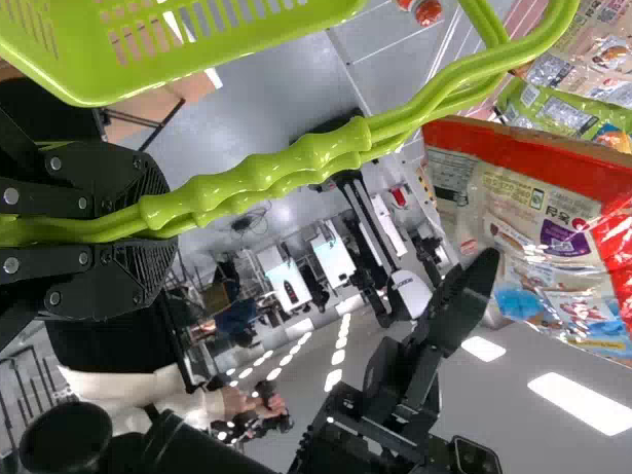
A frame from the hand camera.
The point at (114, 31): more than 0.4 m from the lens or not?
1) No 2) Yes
1
